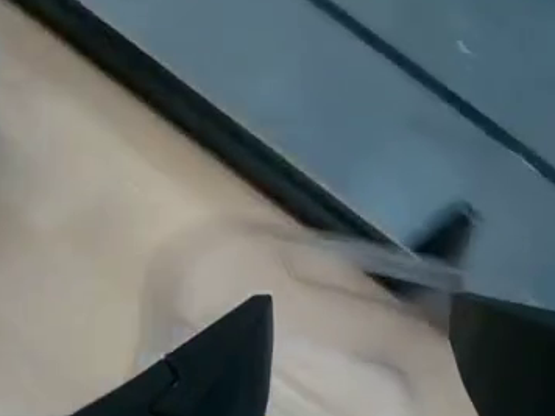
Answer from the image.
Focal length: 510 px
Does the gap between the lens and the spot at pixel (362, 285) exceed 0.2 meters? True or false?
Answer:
True
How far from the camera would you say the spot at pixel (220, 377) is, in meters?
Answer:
0.070 meters
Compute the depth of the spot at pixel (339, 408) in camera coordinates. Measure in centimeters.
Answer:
27.9 centimeters
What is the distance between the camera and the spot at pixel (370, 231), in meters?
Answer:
0.335 meters
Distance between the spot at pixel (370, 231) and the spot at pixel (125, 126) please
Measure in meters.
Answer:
0.171 meters
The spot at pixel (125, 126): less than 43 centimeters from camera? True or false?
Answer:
True
